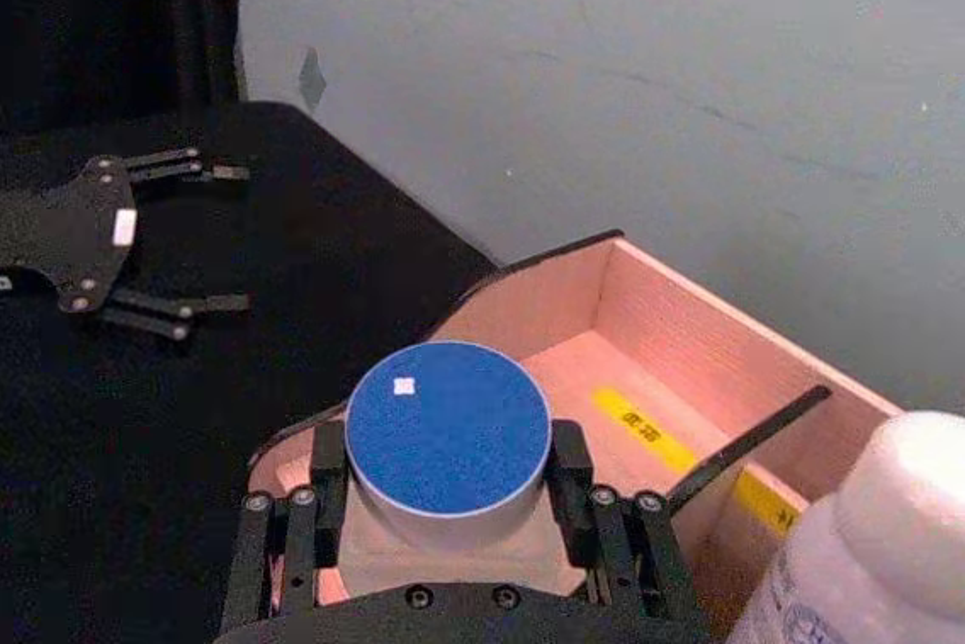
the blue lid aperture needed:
1.7 inches
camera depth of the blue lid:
5.9 inches
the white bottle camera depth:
5.6 inches
